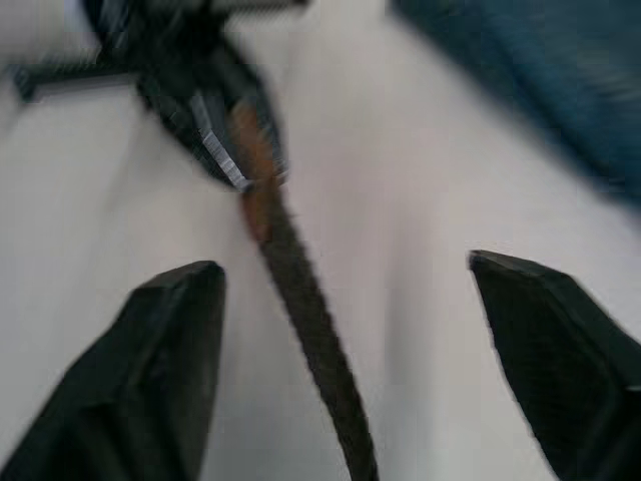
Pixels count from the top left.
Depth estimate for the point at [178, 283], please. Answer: 0.072m
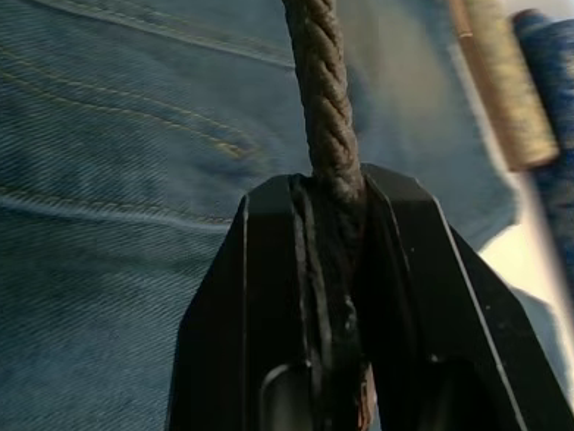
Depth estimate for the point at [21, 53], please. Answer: 0.141m
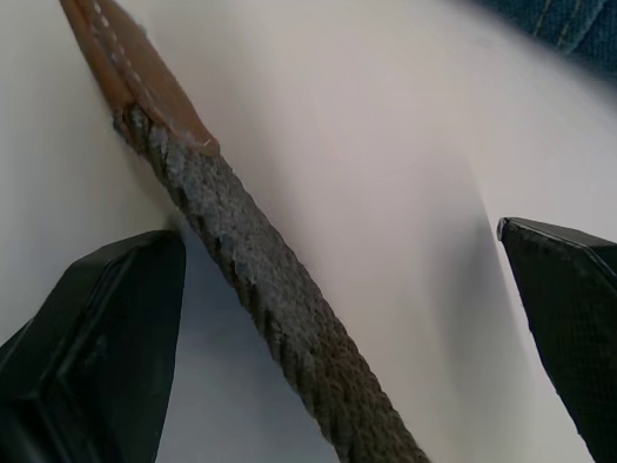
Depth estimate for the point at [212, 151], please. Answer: 0.078m
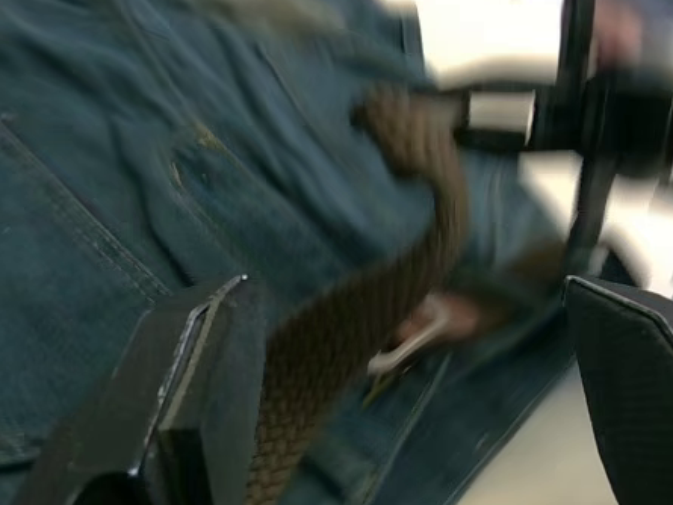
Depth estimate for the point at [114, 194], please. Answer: 0.237m
